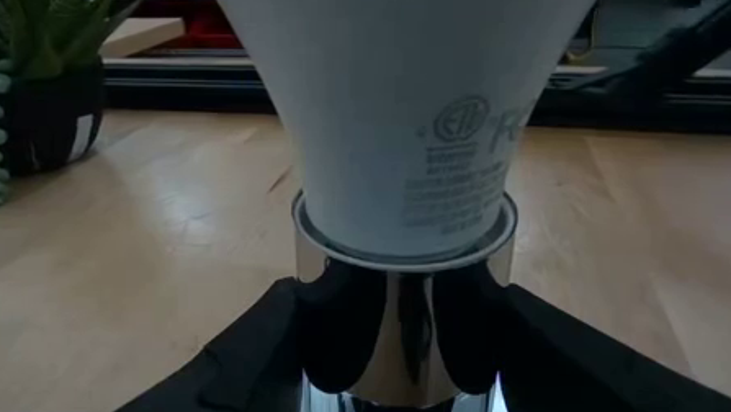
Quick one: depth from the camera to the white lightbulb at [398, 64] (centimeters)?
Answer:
Its depth is about 6cm.
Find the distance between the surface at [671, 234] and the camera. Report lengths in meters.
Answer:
I'd say 0.24m.
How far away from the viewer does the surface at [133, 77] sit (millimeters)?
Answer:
Roughly 422mm from the viewpoint.
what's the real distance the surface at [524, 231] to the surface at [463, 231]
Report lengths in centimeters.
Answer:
It's about 17cm.
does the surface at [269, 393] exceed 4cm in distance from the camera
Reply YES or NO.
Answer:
YES
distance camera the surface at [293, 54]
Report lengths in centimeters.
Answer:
That's 6cm.
